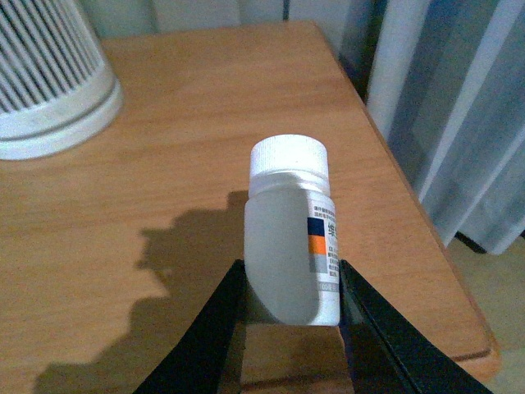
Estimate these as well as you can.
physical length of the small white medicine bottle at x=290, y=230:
5.8 cm
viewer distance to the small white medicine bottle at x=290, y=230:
9.2 cm
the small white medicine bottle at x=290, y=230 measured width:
2.8 cm
